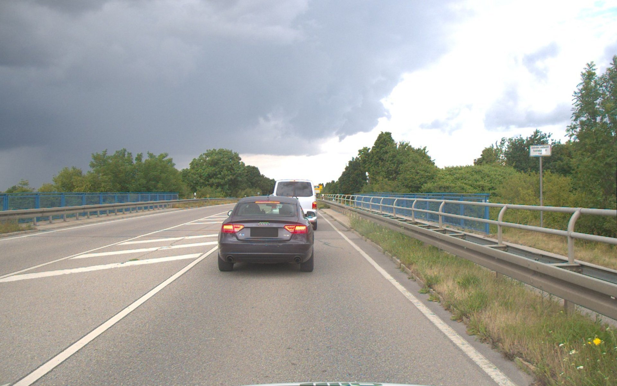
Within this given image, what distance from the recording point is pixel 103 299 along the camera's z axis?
7.29m

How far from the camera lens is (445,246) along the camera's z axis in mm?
9557

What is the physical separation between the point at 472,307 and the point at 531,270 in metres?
0.82

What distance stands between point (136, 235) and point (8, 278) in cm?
849

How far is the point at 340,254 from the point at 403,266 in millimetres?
2487

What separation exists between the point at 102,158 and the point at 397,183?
26641 mm

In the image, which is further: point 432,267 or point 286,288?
point 432,267

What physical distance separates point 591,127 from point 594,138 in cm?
119

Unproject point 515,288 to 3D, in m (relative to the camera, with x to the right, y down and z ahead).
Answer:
(2.68, 1.25, 6.88)

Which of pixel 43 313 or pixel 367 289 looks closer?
pixel 43 313

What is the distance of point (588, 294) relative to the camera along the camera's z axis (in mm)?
4796

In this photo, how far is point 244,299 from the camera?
7.35 metres

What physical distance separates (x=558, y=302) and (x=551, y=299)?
1.80 ft

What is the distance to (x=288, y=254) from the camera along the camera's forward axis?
904 cm

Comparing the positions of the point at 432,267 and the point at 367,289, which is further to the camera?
the point at 432,267

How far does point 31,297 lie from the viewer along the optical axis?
735cm

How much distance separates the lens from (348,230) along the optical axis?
20723mm

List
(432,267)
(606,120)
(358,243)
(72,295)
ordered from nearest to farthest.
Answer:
1. (72,295)
2. (432,267)
3. (606,120)
4. (358,243)

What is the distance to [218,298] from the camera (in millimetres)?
7405

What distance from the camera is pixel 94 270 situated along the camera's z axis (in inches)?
388

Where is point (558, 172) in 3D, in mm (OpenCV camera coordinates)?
(11138, -734, 23555)

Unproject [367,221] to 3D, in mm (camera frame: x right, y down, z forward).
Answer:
(1851, 1013, 17720)

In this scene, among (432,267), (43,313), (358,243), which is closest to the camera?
(43,313)
